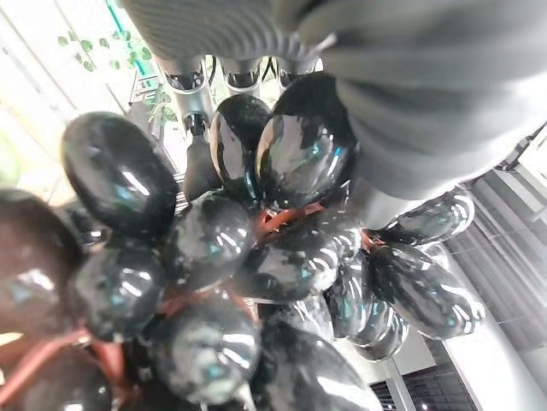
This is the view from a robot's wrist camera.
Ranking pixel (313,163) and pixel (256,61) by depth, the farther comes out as pixel (256,61).
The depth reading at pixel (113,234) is sixty millimetres.
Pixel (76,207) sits sixty-nine millimetres from the camera.
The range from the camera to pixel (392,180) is sixty-one millimetres.
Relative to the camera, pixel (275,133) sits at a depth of sixty-three millimetres.
